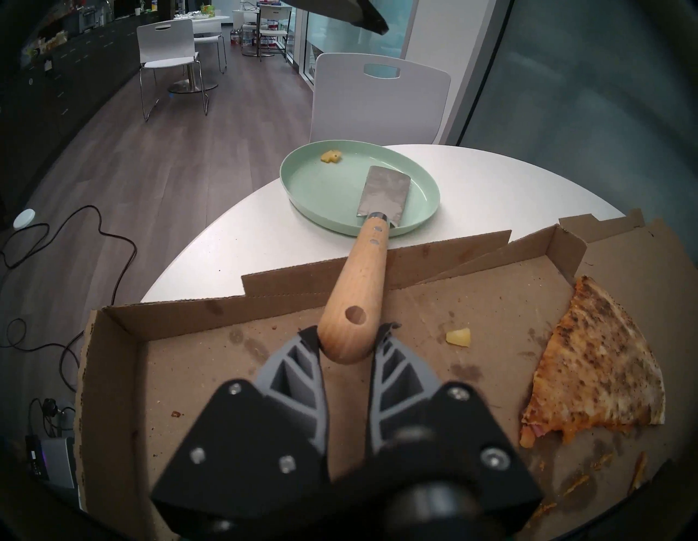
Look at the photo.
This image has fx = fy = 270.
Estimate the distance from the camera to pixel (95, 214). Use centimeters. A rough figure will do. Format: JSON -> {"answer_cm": 124}
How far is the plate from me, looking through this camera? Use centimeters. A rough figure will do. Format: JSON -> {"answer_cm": 34}
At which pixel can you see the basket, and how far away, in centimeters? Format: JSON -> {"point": null, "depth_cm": null}
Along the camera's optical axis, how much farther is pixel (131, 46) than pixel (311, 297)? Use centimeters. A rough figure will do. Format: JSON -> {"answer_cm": 235}
